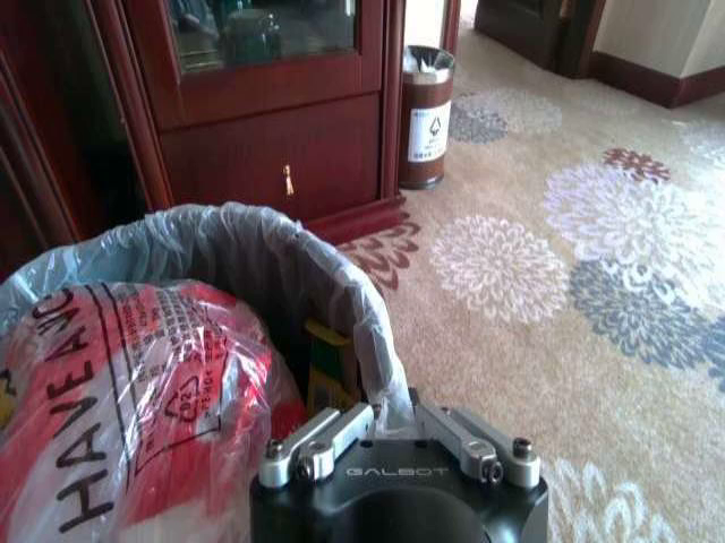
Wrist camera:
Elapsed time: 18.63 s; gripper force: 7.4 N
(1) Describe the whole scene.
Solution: A black and silver robot gripper is in front of a lined trash bin holding a red and white plastic bag. Behind it are a dark reddish wooden cabinet and a smaller brown bin. The floor is covered with a beige carpet that has large flower patterns.
(2) Estimate the camera's range to the surface at <108, 61>. Report lengths in mm.
Solution: I'd say 603 millimetres.
(3) The surface at <171, 82> and the surface at <544, 214>: which is further from the camera?
Solution: Farther: the surface at <544, 214>
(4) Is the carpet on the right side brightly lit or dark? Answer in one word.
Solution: Bright
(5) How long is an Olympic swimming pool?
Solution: 50 metres
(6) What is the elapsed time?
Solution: The elapsed time is 18.63 s.
(7) ok so the surface at <292, 24> and the brown can at pixel <426, 114>, which one is further away from the camera in this shot
Solution: It would be the brown can at pixel <426, 114>.
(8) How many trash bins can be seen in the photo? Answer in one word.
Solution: Two
